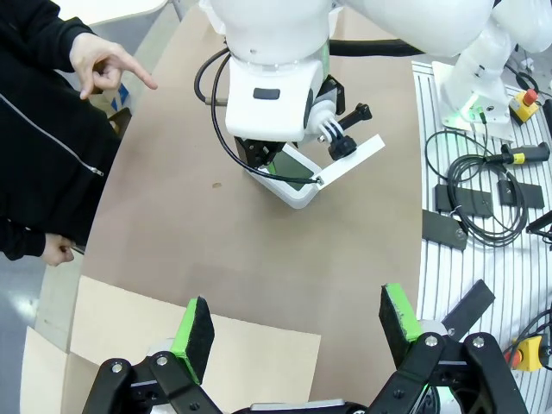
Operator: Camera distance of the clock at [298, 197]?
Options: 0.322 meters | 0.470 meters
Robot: 0.470 meters
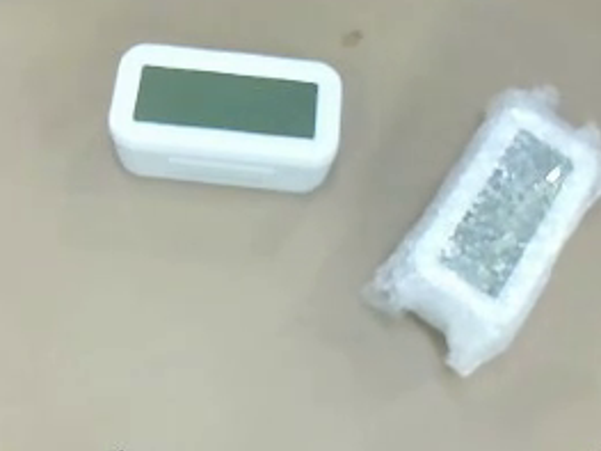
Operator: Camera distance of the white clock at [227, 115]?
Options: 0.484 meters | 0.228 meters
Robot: 0.484 meters
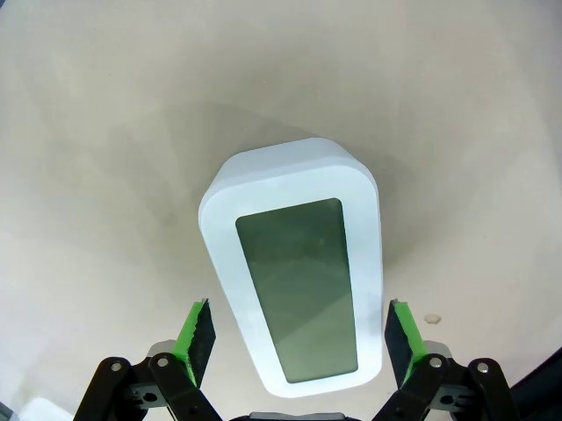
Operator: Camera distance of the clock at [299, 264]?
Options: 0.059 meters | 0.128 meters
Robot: 0.128 meters
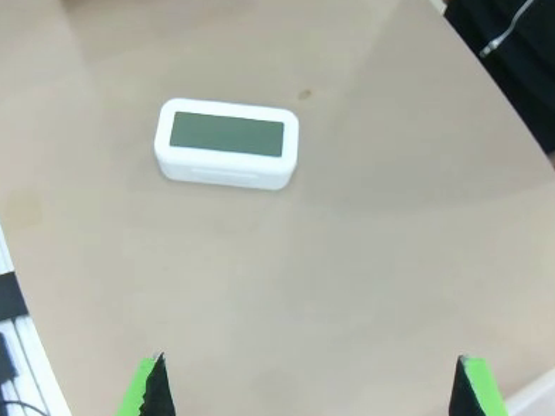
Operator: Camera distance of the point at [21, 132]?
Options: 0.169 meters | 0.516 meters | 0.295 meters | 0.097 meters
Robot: 0.516 meters
